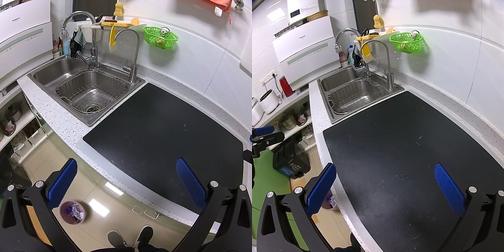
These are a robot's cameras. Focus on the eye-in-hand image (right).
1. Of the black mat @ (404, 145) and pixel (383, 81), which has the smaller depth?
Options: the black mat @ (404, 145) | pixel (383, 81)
the black mat @ (404, 145)
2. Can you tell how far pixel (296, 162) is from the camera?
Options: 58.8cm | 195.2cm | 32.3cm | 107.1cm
107.1cm
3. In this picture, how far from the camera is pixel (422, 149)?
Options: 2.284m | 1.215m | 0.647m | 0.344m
0.344m
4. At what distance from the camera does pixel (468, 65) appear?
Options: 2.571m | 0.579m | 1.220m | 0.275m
0.275m
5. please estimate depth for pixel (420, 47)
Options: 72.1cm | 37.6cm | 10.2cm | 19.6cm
37.6cm
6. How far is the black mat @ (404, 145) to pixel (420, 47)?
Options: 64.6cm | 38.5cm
38.5cm
